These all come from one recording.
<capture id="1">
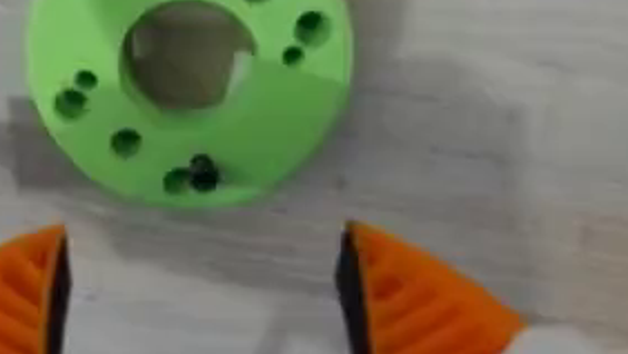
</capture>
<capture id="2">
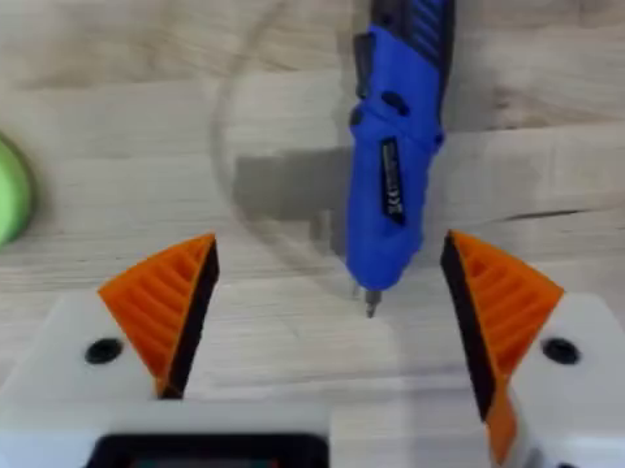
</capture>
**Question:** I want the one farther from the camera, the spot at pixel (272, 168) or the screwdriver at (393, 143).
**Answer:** the spot at pixel (272, 168)

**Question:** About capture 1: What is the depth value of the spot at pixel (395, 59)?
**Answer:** approx. 24.9 centimetres

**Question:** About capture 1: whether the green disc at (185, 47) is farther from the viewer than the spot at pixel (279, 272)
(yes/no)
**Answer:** no

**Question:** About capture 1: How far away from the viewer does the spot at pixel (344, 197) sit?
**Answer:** approx. 26.6 centimetres

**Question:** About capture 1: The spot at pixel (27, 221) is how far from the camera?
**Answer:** approx. 25.7 centimetres

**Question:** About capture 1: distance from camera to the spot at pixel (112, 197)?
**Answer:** approx. 25.6 centimetres

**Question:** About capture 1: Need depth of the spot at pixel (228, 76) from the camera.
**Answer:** approx. 24.2 centimetres

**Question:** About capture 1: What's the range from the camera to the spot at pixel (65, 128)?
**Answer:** approx. 22.3 centimetres

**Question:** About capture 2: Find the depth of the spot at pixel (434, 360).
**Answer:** approx. 35.6 centimetres

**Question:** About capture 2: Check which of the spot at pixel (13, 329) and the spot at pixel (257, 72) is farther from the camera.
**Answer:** the spot at pixel (13, 329)

